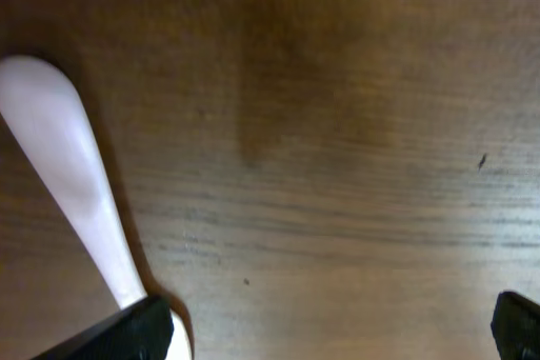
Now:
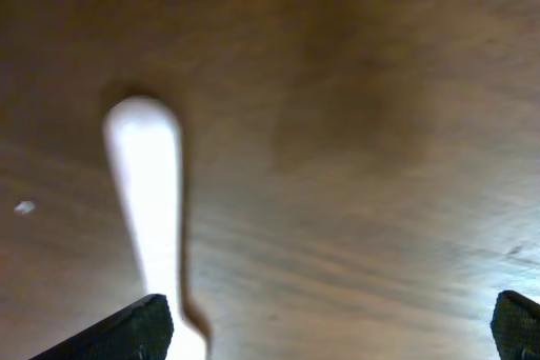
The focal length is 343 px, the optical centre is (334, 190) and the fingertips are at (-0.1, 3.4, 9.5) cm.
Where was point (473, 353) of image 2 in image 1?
[461, 281]
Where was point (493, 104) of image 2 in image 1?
out of view
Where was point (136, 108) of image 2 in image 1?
[25, 77]
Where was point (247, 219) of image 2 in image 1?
[189, 177]
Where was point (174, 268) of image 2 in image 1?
[124, 251]
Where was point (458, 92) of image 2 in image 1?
out of view
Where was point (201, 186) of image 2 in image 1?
[126, 152]
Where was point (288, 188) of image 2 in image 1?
[223, 135]
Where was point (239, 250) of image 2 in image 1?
[190, 214]
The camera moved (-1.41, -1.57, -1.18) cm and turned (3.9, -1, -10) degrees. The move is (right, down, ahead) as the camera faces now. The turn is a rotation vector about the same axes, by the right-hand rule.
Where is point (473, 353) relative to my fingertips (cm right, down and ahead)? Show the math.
Same point in image 1: (461, 281)
Lens distortion: small
Without the rotation = (461, 281) rotated by (-3.9, 1, 10) degrees = (450, 329)
Shift in y = 329 - 353 = -24 px
Pixels from centre = 329 - 190 = 139 px
Depth = (focal length * move down - pixels from centre * move ahead) / shift = (343 * (-1.57) - 139 * (-1.18)) / (-24) = (-538.51 - (-164.02)) / (-24) = -374.49 / (-24) = 15.6 cm
Right of the camera = (x - centre x) * depth / focal length = (473 - 334) * 15.6 / 343 = 6.3 cm
Down from the camera = (y - centre y) * depth / focal length = (353 - 190) * 15.6 / 343 = 7.4 cm
From the fingertips = (right, down, depth) - fingertips = (6.3, 7.4, 15.6) - (-0.1, 3.4, 9.5) = (6.4, 4.0, 6.1) cm
Between the fingers? no
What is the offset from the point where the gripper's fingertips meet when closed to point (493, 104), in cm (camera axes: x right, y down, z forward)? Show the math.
Same point in image 1: out of view, so can't triangulate
Depth: about 10.5 cm
Right of the camera = (x - centre x) * depth / focal length = (493 - 334) * 10.5 / 343 = 4.9 cm
Down from the camera = (y - centre y) * depth / focal length = (104 - 190) * 10.5 / 343 = -2.6 cm
From the fingertips = (right, down, depth) - fingertips = (4.9, -2.6, 10.5) - (-0.1, 3.4, 9.5) = (5.0, -6.0, 1.0) cm
Between the fingers? no
